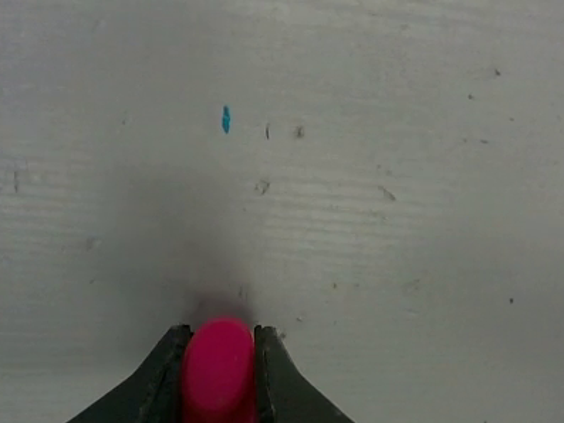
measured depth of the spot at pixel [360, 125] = 14.1 centimeters
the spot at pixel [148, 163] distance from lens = 13.4 centimeters
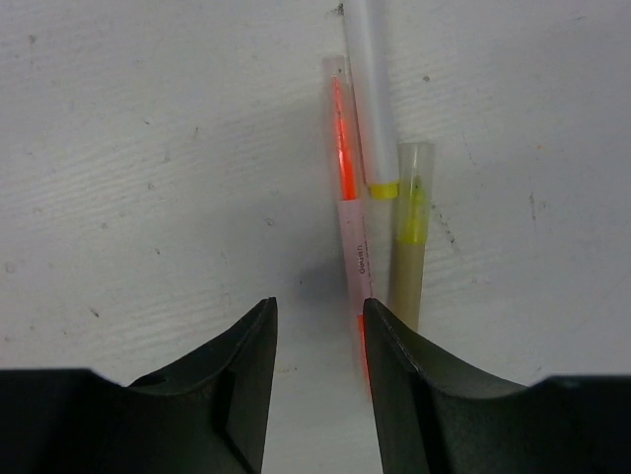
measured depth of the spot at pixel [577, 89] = 14.7 centimeters
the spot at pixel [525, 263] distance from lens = 16.5 centimeters
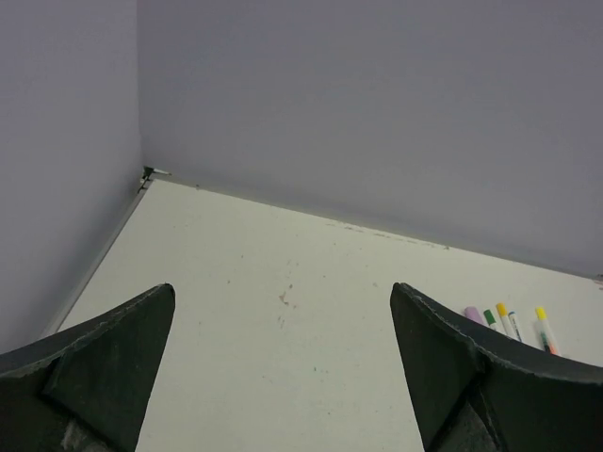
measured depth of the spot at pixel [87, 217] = 59.2 centimeters
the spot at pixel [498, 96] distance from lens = 63.7 centimeters
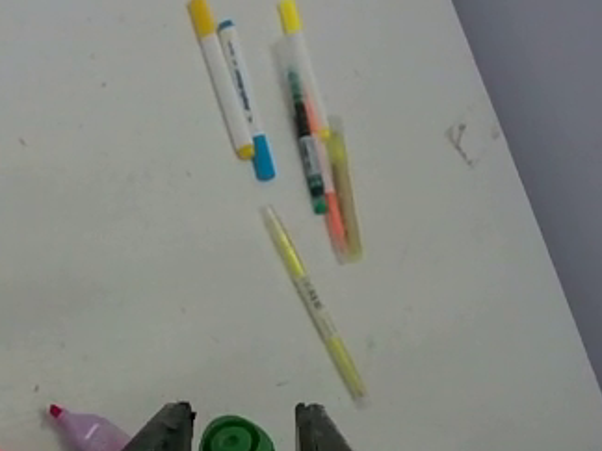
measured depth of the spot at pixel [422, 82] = 70.0 centimeters
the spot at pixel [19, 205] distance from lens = 38.6 centimeters
